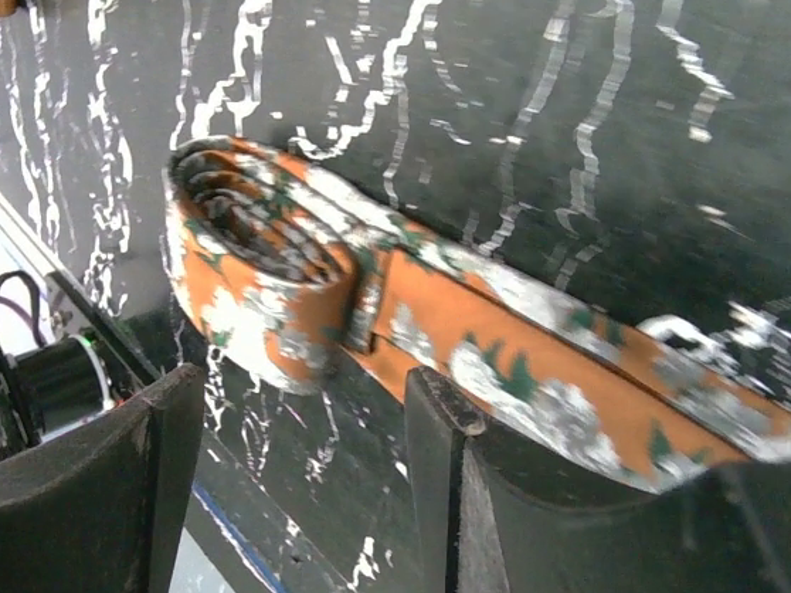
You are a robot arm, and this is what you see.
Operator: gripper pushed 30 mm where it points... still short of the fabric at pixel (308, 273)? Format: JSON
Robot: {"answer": true}
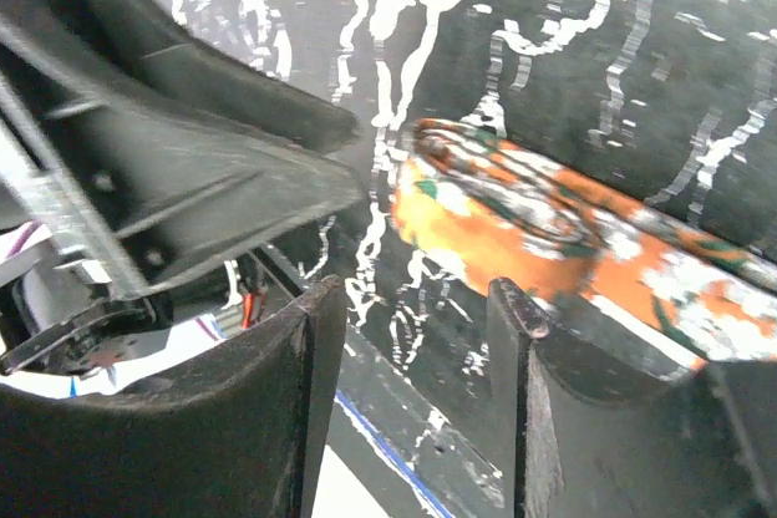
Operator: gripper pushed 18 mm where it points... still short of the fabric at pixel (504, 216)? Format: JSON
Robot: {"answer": true}
